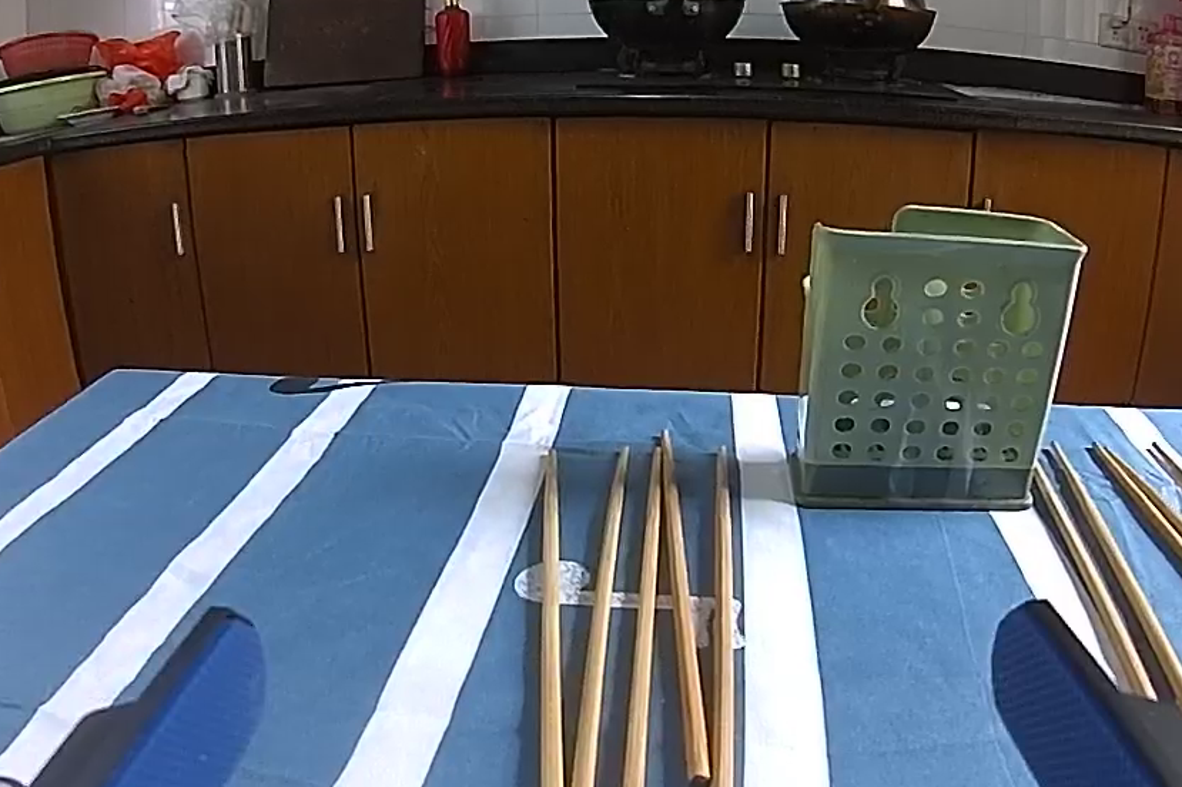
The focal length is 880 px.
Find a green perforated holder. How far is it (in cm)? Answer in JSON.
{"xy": [934, 327], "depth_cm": 39.7}
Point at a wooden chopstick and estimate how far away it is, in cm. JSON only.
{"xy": [609, 533], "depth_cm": 40.4}
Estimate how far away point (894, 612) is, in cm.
35.2
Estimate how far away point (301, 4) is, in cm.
192.5
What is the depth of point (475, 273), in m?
1.617
